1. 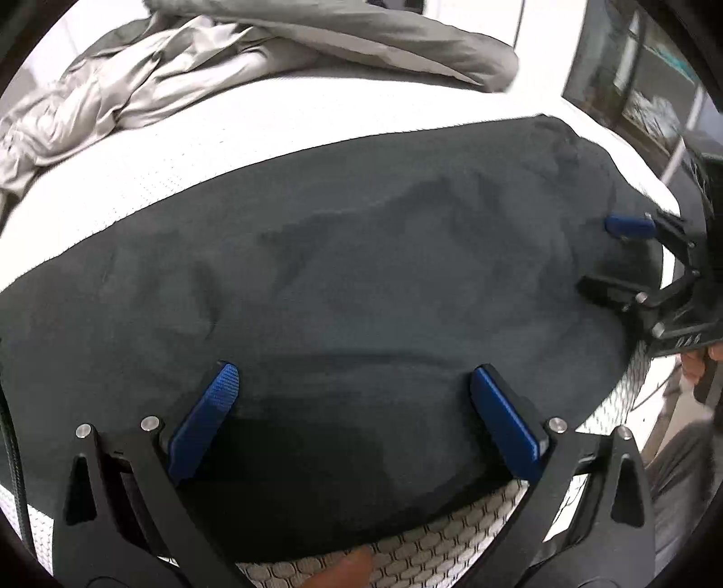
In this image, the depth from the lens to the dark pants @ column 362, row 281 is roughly 141mm.
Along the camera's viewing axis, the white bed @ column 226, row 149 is 285mm out.
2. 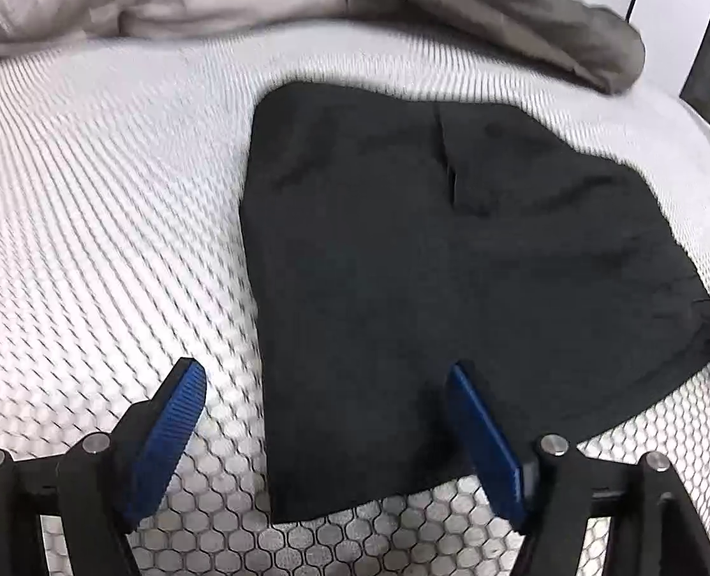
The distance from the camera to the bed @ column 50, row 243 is 177mm.
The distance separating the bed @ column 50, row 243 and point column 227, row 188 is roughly 118mm.
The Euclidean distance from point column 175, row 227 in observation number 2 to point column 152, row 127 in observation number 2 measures 132mm.
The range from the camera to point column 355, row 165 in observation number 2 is 212mm.
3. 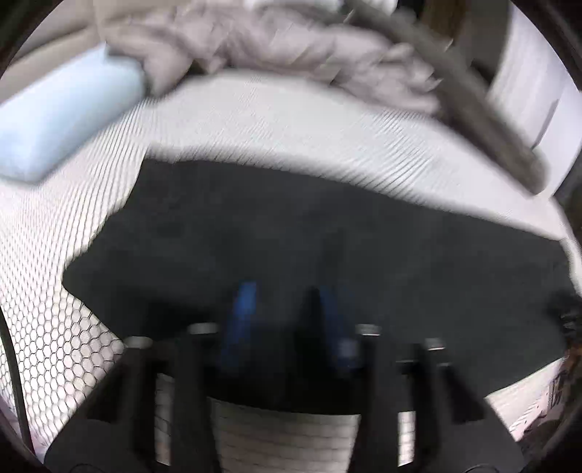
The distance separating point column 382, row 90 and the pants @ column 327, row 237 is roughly 482mm.
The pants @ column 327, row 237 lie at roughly 201mm from the camera.
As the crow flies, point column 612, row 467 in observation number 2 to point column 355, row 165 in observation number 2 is 190mm.
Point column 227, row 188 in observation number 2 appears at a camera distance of 231mm.
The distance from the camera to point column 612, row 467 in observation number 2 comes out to 71mm.
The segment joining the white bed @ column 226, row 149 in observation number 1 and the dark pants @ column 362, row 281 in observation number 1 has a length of 273mm.
